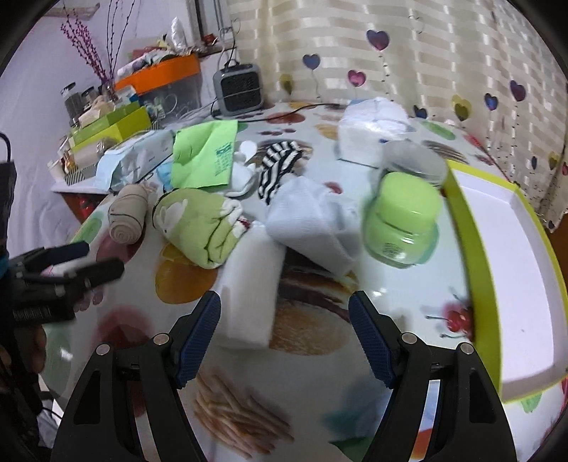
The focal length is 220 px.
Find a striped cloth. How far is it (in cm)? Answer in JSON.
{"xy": [277, 164], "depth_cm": 21.1}
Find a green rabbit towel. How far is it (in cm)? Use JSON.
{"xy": [199, 227], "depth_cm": 16.2}
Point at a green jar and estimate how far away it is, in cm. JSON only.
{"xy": [401, 216], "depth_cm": 12.8}
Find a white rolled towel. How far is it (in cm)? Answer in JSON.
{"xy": [252, 295], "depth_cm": 14.2}
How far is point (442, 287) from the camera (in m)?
0.143
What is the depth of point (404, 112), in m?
0.222
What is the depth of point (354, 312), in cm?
10.5
